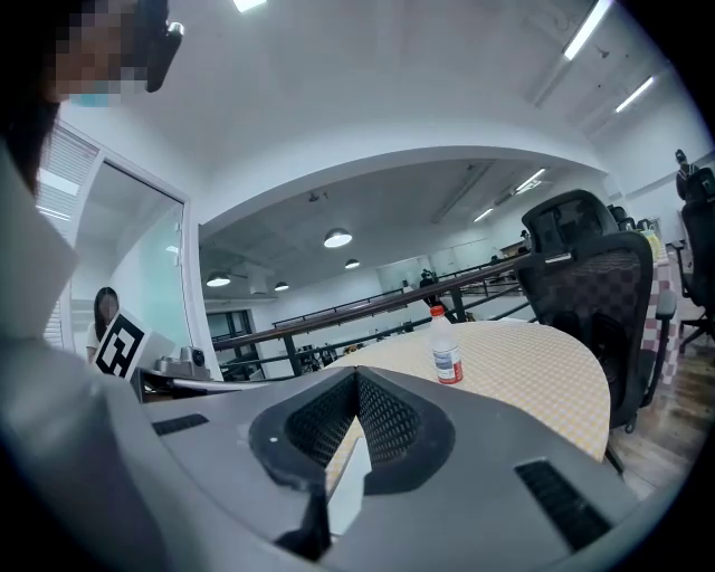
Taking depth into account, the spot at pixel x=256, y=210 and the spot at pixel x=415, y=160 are 1.59 metres apart.
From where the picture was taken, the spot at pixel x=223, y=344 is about 1.24 metres away.
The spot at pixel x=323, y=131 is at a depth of 1.29 metres.
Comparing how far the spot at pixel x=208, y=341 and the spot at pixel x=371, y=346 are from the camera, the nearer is the spot at pixel x=371, y=346.
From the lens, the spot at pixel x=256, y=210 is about 1.43 metres away.
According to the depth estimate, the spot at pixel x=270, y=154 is 1.30 metres from the camera.
